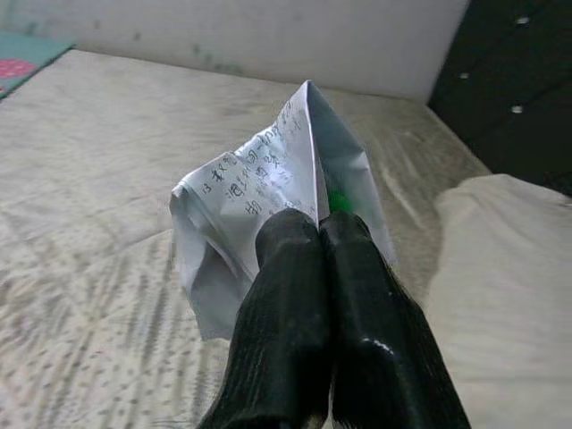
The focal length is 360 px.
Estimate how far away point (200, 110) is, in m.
0.944
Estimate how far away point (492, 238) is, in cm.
56.1
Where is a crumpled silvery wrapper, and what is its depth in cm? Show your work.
Pixel: (259, 192)
Edge pixels: (176, 253), (367, 163)
Apparent span = √((367 − 176)² + (253 − 163)²) = 211 px
Real span ≈ 8.0 cm
Depth = focal length × real span ÷ apparent span = 360 × 8.0 ÷ 211 = 13.6 cm
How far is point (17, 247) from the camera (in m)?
0.511
